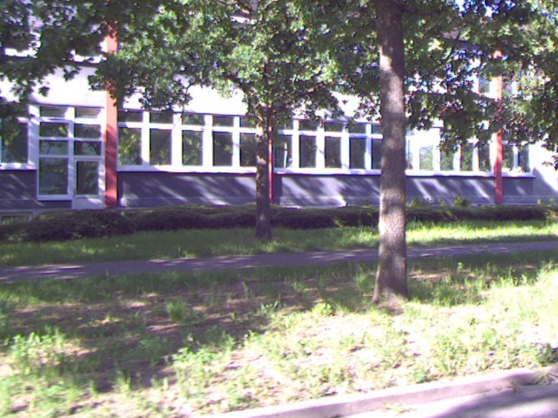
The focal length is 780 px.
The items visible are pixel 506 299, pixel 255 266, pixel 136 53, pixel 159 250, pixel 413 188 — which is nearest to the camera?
pixel 506 299

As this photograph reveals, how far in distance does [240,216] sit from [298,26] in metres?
6.58

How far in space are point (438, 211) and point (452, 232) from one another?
7154 millimetres

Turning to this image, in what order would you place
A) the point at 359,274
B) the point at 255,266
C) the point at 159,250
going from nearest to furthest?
1. the point at 359,274
2. the point at 255,266
3. the point at 159,250

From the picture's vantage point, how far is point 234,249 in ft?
51.1

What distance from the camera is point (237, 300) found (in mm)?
9356

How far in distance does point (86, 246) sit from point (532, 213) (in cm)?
1685

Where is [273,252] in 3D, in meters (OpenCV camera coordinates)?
(-0.10, 0.80, 15.10)

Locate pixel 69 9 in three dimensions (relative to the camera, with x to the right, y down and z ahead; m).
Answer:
(-2.41, -2.21, 8.96)

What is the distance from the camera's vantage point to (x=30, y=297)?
9.62 metres

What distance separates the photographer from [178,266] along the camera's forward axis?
11.9m

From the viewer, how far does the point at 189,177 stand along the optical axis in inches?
1072

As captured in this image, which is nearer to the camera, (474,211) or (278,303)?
(278,303)

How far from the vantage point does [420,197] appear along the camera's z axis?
101 ft

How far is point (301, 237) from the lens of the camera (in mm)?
17334

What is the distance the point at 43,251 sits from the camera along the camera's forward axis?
14.4 metres

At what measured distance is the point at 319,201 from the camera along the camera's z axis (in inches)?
964

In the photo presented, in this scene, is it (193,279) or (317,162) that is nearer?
(193,279)

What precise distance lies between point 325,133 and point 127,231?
18996mm

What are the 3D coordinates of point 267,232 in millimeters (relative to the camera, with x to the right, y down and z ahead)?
(-288, 540, 19102)

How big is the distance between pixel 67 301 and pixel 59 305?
0.51 metres

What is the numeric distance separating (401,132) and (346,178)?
21.4 meters

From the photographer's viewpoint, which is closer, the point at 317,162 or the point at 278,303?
the point at 278,303
